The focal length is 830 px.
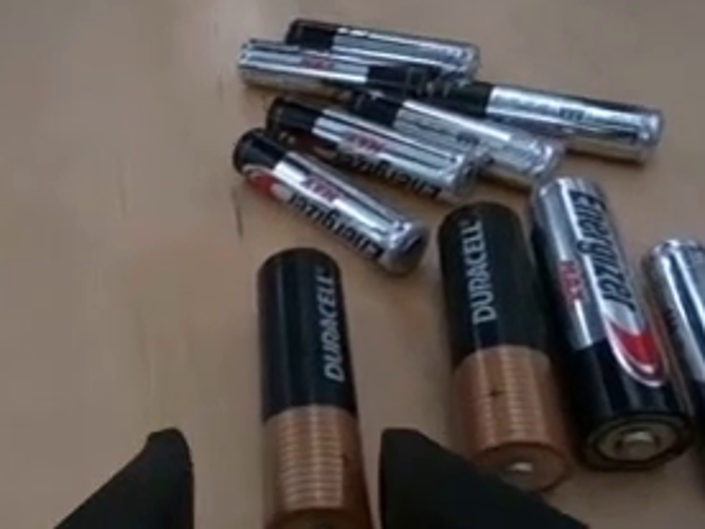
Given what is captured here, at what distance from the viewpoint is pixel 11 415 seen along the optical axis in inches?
4.95

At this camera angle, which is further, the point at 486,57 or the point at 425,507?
the point at 486,57

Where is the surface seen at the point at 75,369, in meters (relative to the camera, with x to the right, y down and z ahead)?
(-0.047, 0.017, 0.133)

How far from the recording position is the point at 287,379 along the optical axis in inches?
4.65

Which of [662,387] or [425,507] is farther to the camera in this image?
[662,387]

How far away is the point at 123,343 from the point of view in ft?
0.451

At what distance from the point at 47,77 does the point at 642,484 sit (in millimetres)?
161

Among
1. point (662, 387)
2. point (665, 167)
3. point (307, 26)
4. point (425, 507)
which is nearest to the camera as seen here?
point (425, 507)

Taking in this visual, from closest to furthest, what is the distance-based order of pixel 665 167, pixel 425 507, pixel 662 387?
pixel 425 507 → pixel 662 387 → pixel 665 167

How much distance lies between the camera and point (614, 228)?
0.467ft

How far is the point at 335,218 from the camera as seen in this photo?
5.99 inches

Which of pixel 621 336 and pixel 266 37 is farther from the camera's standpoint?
pixel 266 37

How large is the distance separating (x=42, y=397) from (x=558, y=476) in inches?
3.11

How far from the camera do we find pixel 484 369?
0.120 m

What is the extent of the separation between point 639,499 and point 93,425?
0.079 metres

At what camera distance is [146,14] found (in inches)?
8.80

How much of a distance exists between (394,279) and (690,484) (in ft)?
0.181

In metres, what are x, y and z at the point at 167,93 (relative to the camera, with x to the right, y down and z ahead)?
(-0.044, -0.040, 0.194)

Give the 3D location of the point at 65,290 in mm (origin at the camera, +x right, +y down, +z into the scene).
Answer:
(-53, 5, 147)

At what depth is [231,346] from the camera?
137 mm

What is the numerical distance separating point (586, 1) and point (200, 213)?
0.116m

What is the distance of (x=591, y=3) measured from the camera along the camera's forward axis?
0.219m

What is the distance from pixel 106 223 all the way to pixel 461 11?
109mm
